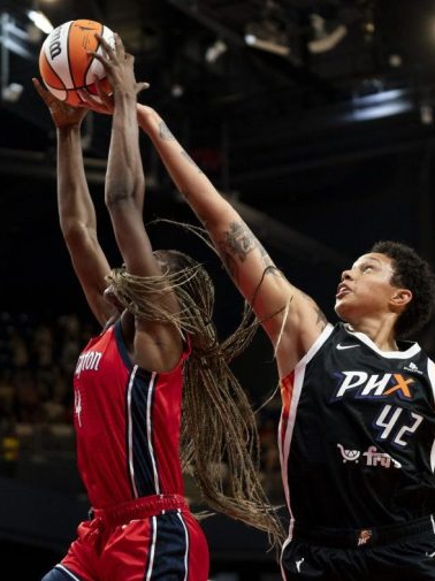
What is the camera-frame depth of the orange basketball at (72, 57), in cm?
551.6
